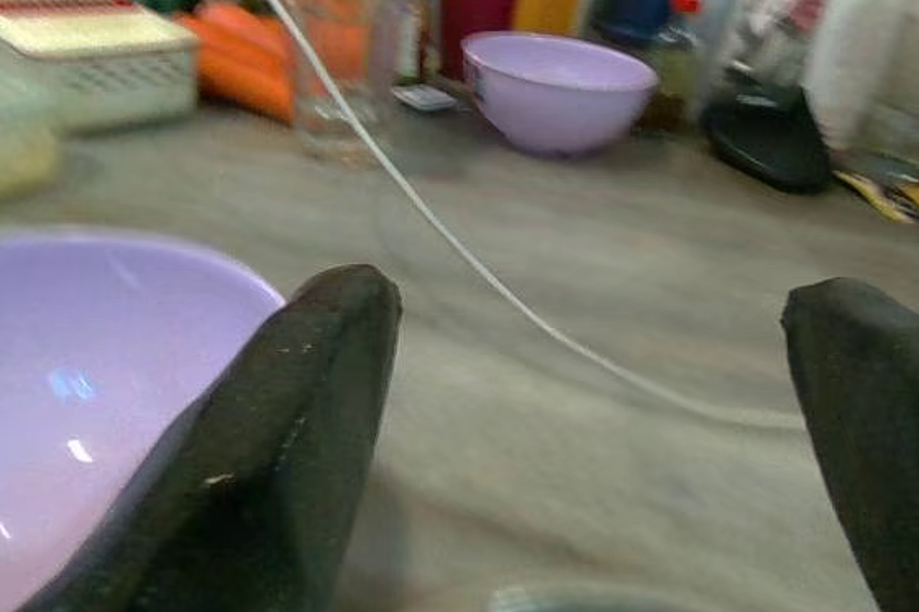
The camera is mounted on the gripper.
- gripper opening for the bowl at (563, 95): 12 centimetres
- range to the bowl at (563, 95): 44 centimetres
